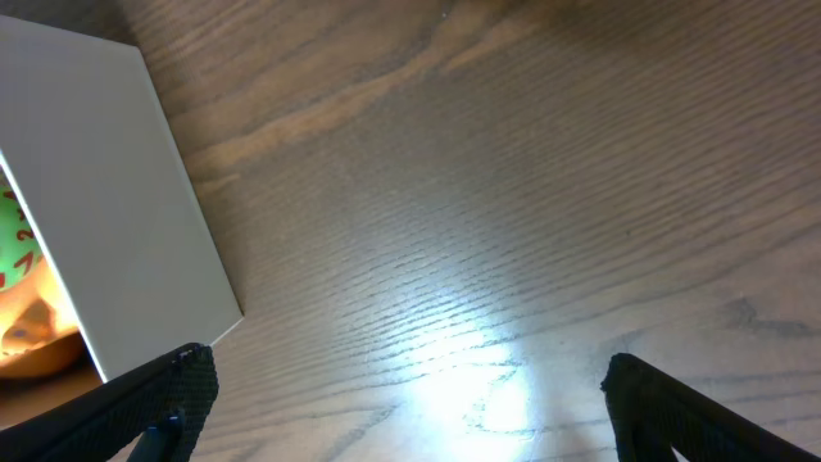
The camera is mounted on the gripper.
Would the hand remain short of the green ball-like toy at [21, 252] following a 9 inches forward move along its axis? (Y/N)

N

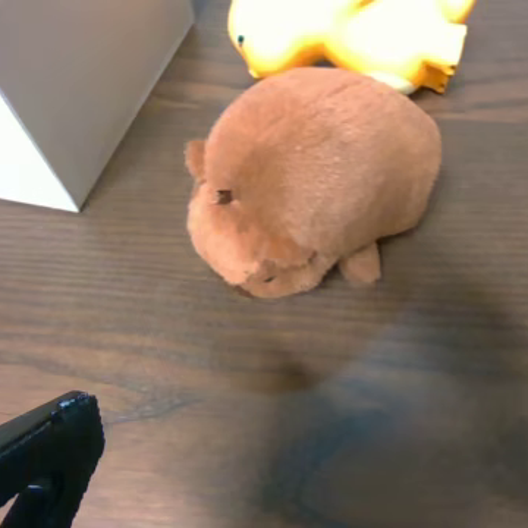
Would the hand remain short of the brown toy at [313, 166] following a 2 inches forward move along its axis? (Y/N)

Y

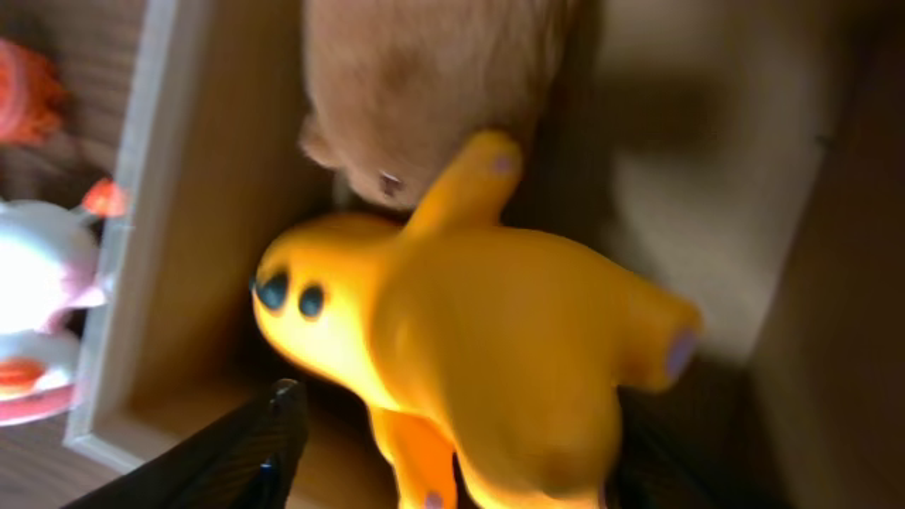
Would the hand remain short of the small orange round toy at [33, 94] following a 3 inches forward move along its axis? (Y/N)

Y

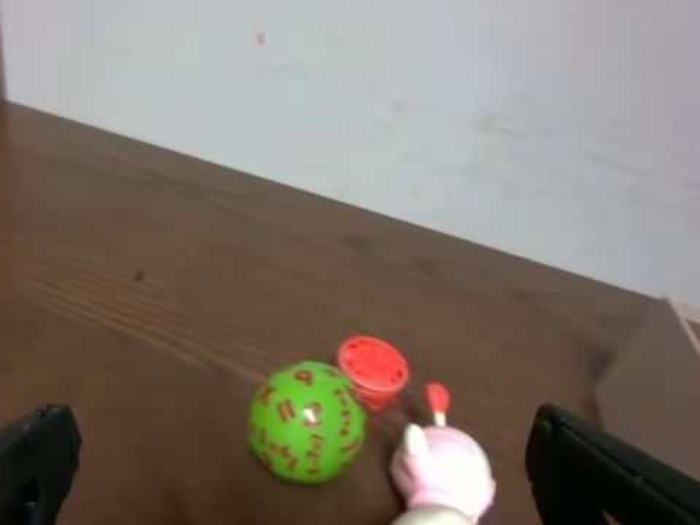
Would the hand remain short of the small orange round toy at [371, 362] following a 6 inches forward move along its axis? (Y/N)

Y

